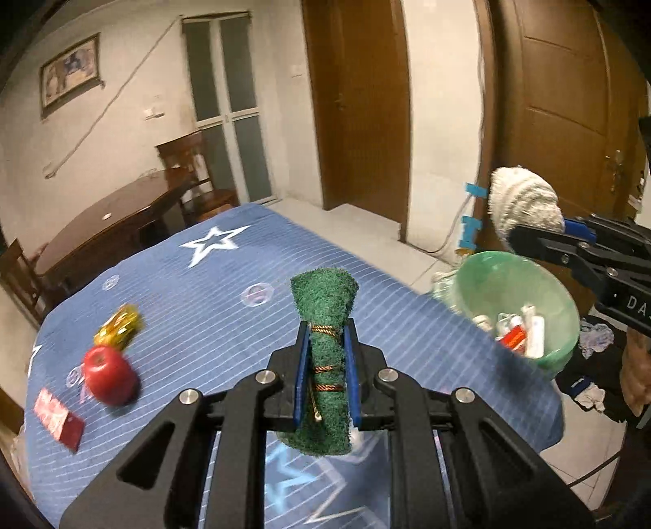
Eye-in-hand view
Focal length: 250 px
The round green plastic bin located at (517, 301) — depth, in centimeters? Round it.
40
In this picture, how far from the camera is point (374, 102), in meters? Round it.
1.56
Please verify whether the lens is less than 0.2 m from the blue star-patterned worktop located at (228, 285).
nope
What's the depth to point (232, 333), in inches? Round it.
12
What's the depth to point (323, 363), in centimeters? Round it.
10
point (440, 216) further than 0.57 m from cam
yep
